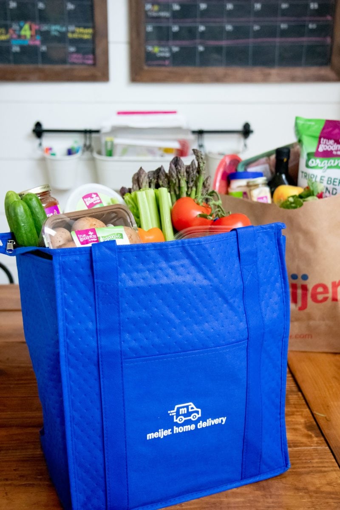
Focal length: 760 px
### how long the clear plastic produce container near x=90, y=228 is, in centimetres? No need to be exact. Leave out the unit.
13

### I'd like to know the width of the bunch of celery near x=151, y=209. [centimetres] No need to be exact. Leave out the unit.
7

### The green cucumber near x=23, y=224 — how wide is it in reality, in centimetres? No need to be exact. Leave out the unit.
3

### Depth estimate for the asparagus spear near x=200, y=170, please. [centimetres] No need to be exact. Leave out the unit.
130

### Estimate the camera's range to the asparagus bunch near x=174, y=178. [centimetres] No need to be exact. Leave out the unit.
129

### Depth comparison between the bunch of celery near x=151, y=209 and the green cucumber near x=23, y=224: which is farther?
bunch of celery

